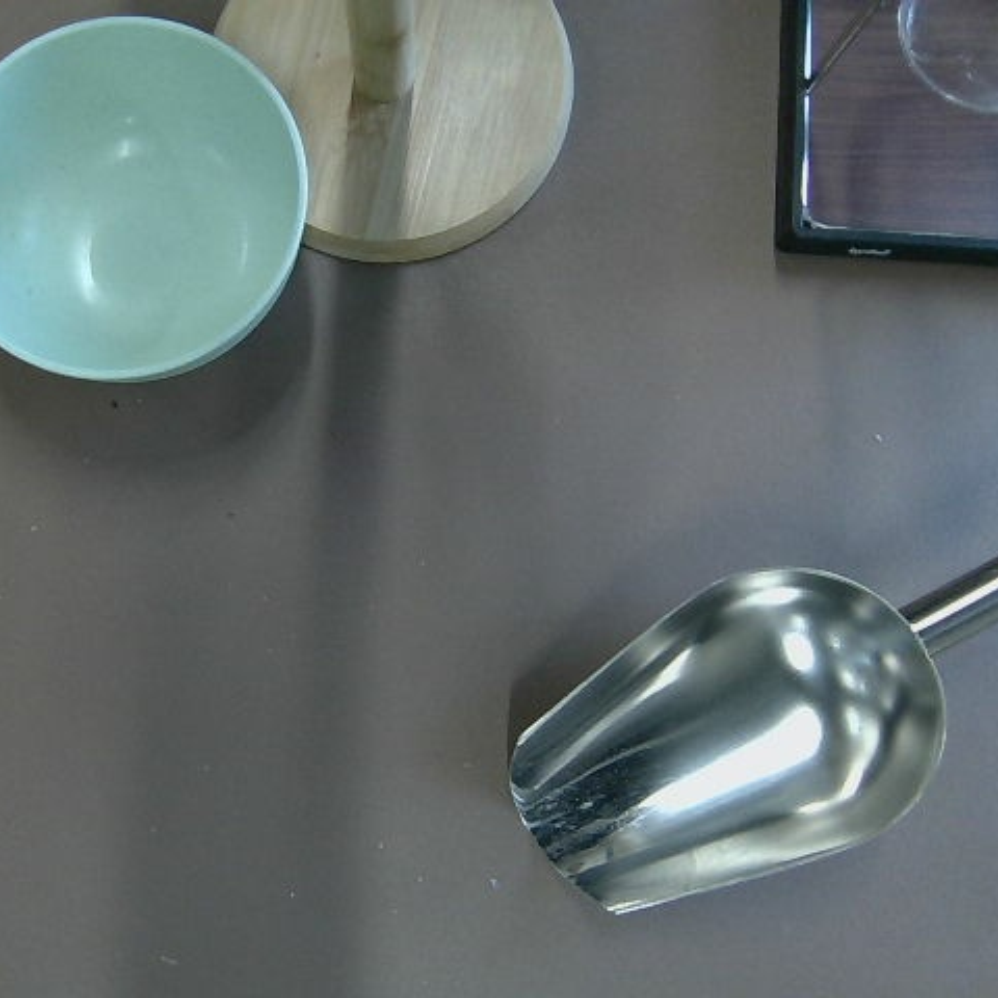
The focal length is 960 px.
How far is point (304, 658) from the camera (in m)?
0.399
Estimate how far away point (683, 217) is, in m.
0.422
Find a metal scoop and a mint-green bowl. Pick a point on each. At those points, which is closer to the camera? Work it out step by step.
Metal scoop: pixel (822, 728), depth ≈ 33.6 cm
Mint-green bowl: pixel (119, 186), depth ≈ 42.6 cm
Depths: 33.6 < 42.6
Closer: metal scoop
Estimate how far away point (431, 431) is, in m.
0.411
